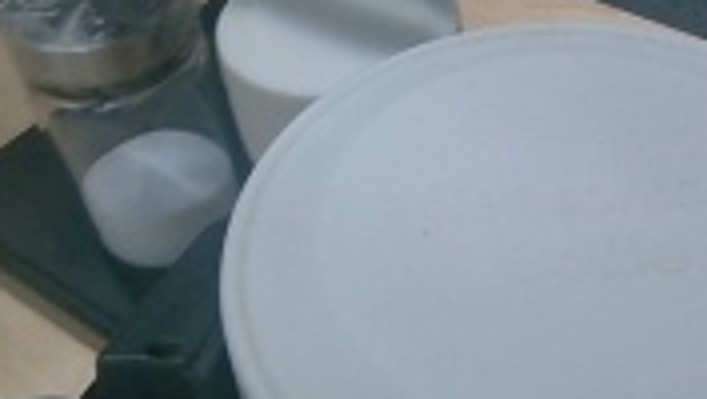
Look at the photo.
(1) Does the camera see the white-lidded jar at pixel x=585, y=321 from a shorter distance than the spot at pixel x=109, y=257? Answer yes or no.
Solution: yes
